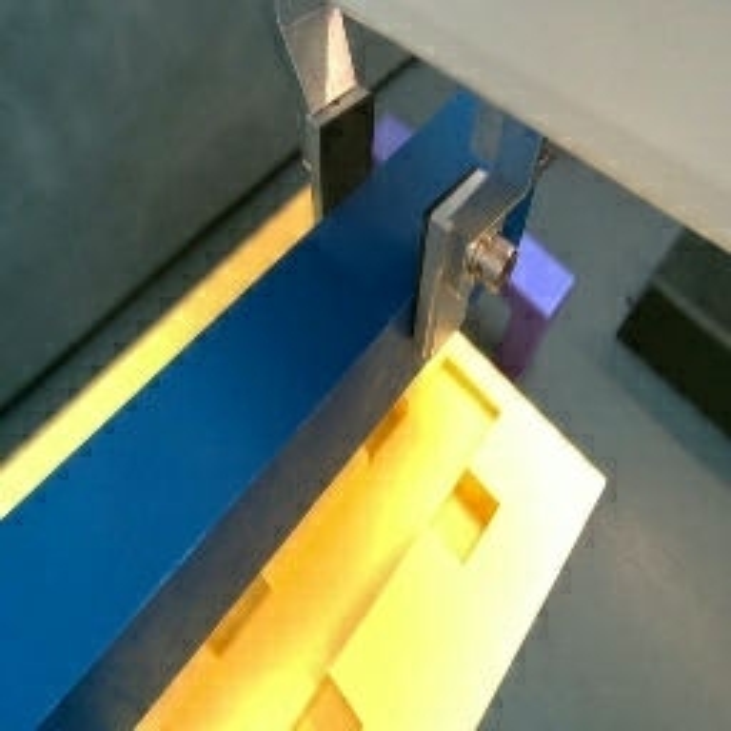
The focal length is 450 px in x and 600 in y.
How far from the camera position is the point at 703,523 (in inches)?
11.09

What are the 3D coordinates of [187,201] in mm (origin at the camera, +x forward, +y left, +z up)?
(344, 131, 97)

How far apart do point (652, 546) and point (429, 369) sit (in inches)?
6.49

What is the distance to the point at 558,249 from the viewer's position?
0.365 meters

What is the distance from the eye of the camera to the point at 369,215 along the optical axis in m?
0.136

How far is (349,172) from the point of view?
0.141 metres

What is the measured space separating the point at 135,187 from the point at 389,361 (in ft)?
0.900

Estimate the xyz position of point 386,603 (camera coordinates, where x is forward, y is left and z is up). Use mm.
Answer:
(209, -14, -83)

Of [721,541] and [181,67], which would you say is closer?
[721,541]

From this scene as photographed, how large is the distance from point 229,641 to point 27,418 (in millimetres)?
198

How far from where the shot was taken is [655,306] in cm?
29.9

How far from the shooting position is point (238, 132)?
36.0 centimetres

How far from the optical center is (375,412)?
0.142 metres

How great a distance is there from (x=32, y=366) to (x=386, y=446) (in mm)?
244

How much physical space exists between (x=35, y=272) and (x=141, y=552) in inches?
10.77

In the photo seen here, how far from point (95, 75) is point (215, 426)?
0.291m

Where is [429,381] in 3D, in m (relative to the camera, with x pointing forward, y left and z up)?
(0.261, -0.042, -0.005)

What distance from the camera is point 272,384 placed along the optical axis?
0.111m

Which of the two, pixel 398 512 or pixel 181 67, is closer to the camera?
pixel 398 512

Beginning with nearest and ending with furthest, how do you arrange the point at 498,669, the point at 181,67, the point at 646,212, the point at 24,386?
the point at 498,669 → the point at 24,386 → the point at 181,67 → the point at 646,212

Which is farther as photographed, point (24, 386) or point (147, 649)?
point (24, 386)

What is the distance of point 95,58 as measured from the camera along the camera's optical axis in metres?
0.300

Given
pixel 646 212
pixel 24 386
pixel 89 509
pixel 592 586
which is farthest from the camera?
pixel 646 212
